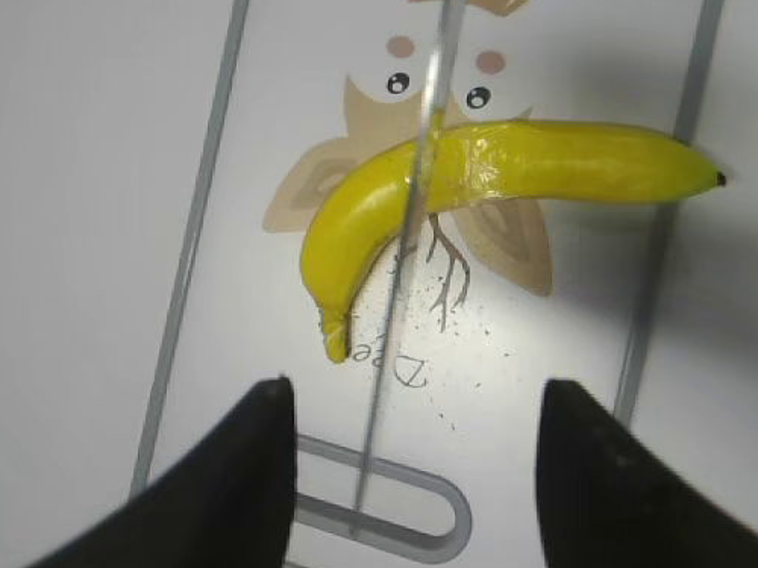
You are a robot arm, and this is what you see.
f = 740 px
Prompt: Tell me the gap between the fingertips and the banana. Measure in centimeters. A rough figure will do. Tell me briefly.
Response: 20 centimeters from the fingertips.

